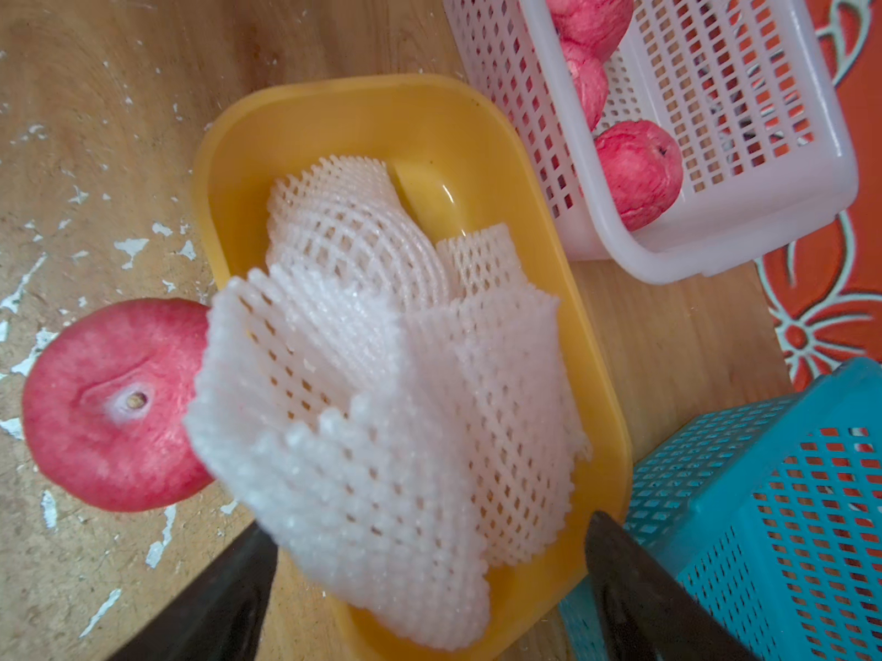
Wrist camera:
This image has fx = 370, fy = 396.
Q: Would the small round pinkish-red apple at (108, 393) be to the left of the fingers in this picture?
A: Yes.
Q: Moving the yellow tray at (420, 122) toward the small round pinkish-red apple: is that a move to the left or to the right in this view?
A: Left.
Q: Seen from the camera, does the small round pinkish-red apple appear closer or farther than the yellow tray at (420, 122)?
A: Closer.
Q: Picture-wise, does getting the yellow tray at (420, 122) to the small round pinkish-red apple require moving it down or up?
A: Down.
